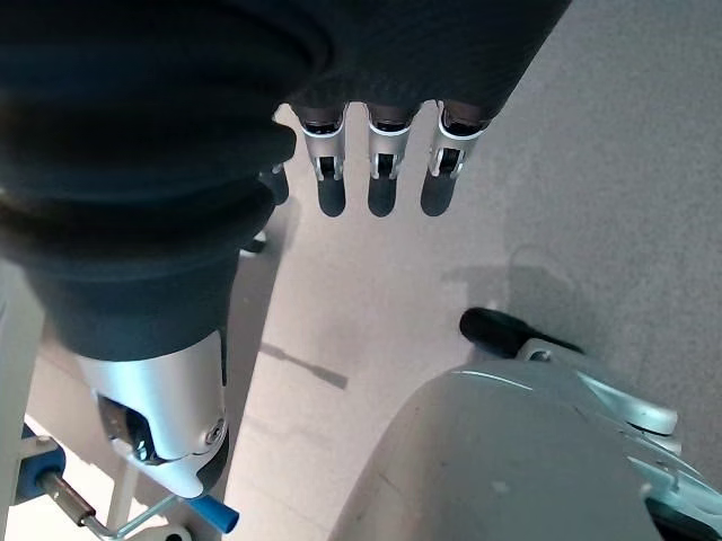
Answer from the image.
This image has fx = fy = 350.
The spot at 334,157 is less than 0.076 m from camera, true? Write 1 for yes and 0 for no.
0
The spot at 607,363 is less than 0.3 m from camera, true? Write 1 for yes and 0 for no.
0
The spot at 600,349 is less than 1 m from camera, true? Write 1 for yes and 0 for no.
1
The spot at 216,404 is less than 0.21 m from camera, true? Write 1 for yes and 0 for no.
1
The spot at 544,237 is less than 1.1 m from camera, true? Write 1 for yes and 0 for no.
1
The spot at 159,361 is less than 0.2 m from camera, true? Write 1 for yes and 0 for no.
1
